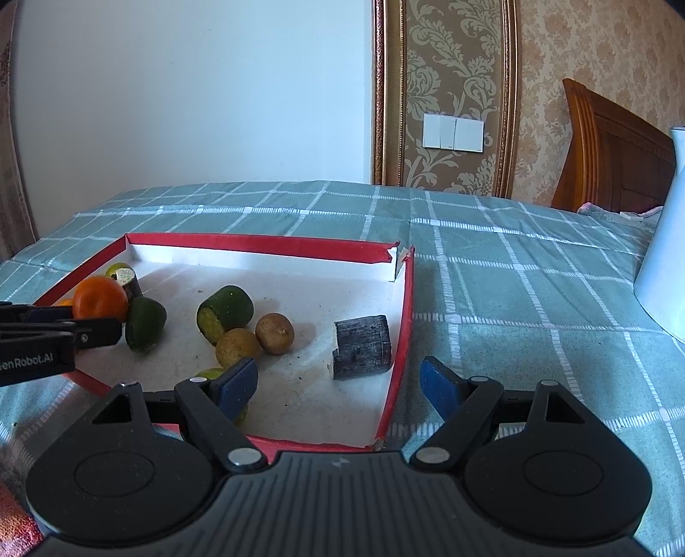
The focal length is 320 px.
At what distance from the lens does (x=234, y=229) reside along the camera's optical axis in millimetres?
392

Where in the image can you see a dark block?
(362, 346)

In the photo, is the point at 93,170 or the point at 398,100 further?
the point at 93,170

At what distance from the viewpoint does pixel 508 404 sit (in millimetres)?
80

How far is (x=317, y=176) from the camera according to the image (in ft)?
2.716

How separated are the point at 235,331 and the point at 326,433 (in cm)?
8.0

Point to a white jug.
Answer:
[663, 266]

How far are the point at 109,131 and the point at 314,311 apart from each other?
36.47 inches

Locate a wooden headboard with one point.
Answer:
(607, 150)

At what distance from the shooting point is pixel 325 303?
24.9cm

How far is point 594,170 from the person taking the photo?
684 millimetres

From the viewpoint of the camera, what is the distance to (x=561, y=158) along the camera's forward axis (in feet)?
2.606

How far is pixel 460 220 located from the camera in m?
0.417

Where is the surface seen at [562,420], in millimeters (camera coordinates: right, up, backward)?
(64, -39, -69)

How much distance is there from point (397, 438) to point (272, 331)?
97 millimetres

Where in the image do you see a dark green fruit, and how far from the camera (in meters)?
[145, 321], 0.192 meters

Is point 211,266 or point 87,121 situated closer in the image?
point 211,266

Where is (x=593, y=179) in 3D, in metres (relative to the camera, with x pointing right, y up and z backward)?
(0.754, 0.315, -0.693)

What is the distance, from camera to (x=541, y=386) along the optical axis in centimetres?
8.0

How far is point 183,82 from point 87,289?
0.766 m

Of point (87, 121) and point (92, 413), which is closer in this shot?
point (92, 413)
